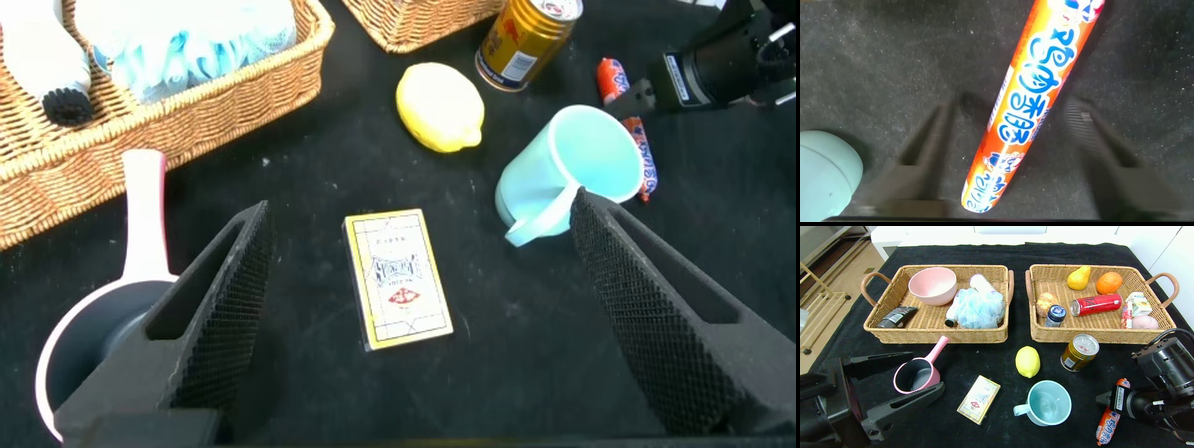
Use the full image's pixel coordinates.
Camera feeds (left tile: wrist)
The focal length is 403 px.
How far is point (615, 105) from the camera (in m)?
0.396
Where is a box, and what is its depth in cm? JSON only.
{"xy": [398, 277], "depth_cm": 29.1}
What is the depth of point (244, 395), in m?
0.251
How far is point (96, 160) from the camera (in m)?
0.238
